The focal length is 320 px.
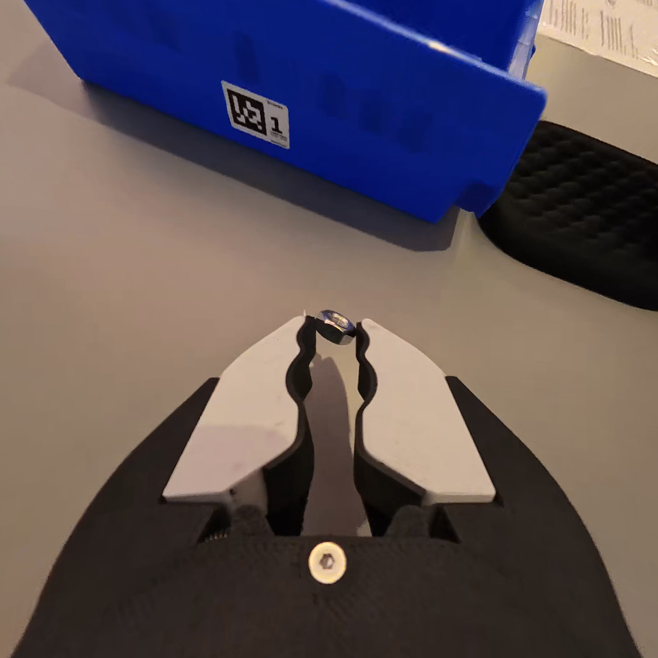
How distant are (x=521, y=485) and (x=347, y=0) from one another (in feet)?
1.278

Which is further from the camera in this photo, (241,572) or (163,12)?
(163,12)

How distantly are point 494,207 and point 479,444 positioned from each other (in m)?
0.206

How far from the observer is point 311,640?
0.040m

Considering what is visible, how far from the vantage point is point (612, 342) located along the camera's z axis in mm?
218

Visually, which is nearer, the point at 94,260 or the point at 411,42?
the point at 411,42

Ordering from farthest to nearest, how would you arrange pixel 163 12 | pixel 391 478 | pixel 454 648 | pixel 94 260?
1. pixel 94 260
2. pixel 163 12
3. pixel 391 478
4. pixel 454 648

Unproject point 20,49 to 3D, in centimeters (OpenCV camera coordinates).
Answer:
(-20.9, -18.9, 23.0)

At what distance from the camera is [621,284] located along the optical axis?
219 mm

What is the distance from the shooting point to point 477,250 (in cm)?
22.8

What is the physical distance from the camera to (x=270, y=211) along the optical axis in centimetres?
21.7

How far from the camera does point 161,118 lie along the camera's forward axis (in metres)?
0.228

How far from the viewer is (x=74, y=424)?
16.2 centimetres

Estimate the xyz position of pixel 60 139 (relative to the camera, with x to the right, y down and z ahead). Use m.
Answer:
(-0.171, -0.120, 0.213)

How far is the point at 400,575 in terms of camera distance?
0.046 meters

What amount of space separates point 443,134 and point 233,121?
5.20 inches

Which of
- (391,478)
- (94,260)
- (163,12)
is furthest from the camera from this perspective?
(94,260)

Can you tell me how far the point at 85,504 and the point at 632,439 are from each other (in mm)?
319

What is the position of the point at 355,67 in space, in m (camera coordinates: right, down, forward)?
(0.012, -0.118, 0.148)

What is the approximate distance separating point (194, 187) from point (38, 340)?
12.6 centimetres

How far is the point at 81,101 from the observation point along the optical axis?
22.4 centimetres

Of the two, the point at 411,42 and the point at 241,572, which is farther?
the point at 411,42

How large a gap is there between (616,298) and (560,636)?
0.269 meters
